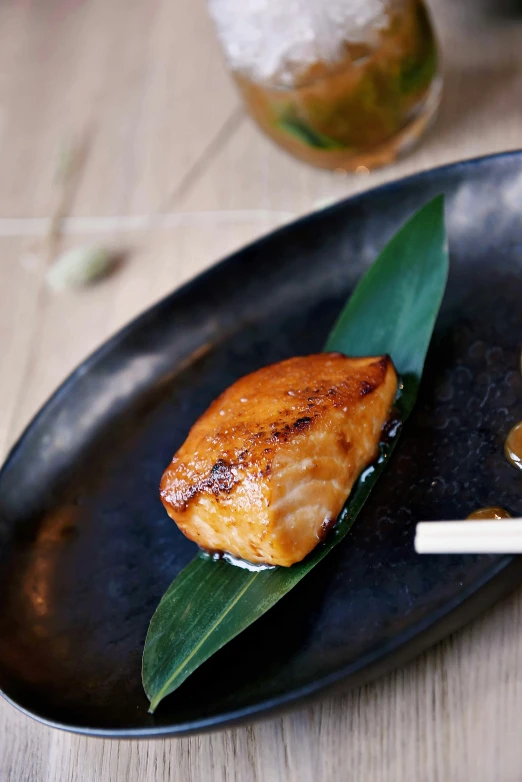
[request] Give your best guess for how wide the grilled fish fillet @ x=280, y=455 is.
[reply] Around 2.1 in
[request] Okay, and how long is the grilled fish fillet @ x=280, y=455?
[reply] Around 3.4 in
